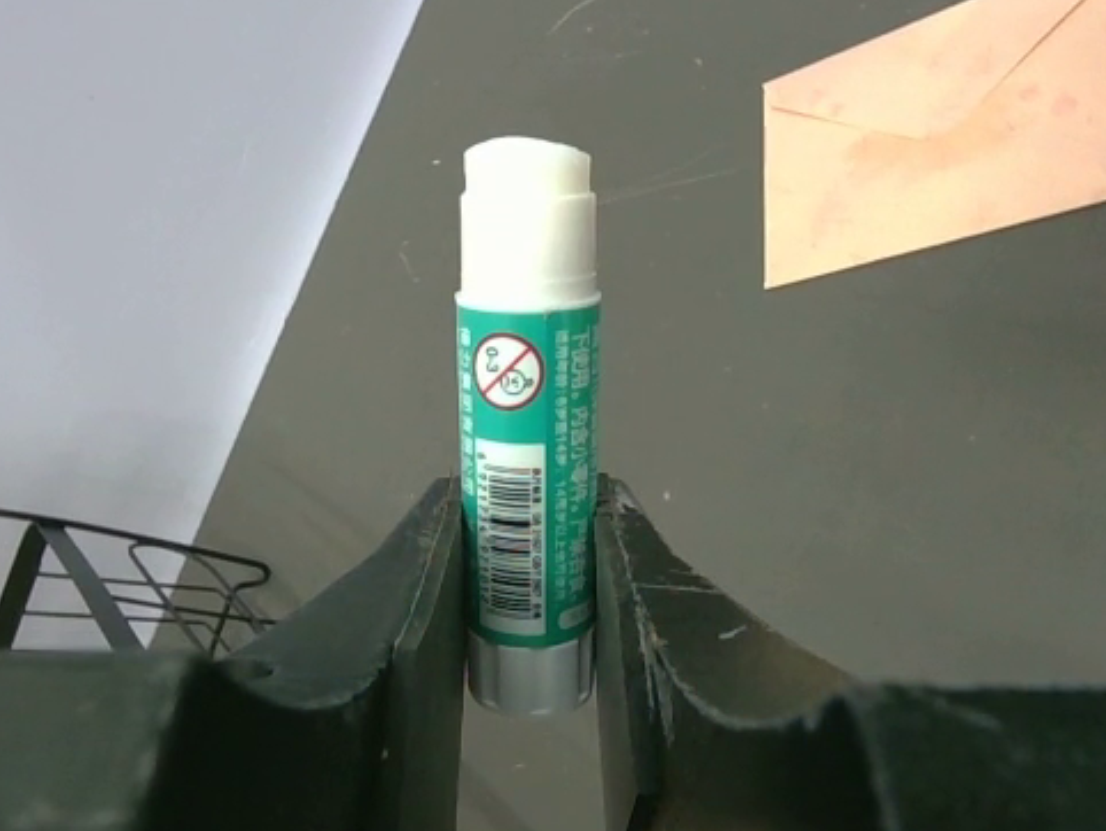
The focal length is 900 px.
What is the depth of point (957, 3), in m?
0.380
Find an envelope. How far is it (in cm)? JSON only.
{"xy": [1022, 106], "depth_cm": 34.6}
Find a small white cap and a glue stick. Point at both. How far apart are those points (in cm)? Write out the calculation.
Small white cap: at (526, 187), depth ≈ 11.1 cm
Glue stick: at (526, 301), depth ≈ 11.4 cm
Offset in the image plane ≈ 1.4 cm
Depth offset = 11.4 - 11.1 = 0.3 cm
Straight-line distance = √(offset in the image plane² + depth offset²) = √(1.4² + 0.3²) = 1.4 cm
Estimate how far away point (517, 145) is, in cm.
11.2
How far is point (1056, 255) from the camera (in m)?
0.323
